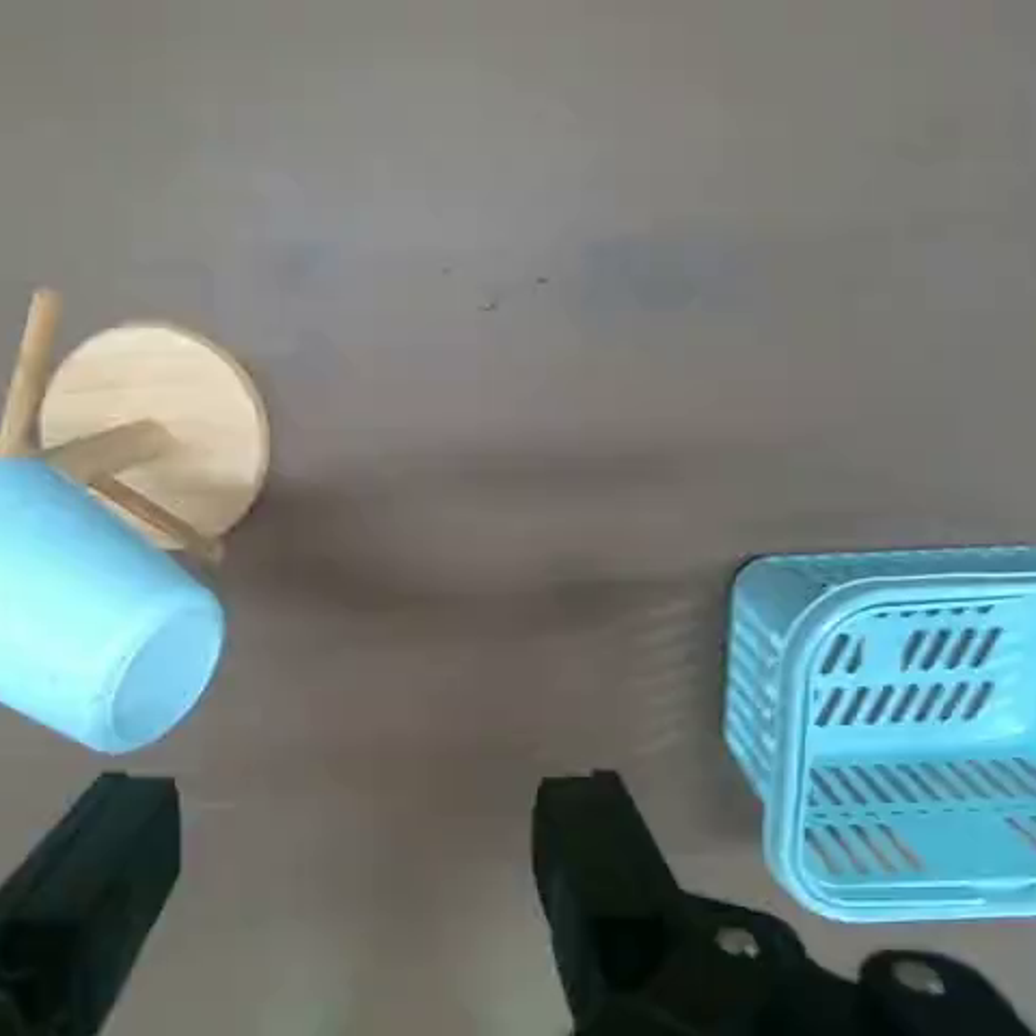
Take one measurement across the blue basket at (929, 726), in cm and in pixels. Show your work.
True span ≈ 23.2 cm
Edges: (910, 551), (910, 920)
Apparent span = 920 - 551 = 369 px
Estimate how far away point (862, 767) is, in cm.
59.8
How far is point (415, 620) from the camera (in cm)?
58.7
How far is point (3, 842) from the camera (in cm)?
62.5
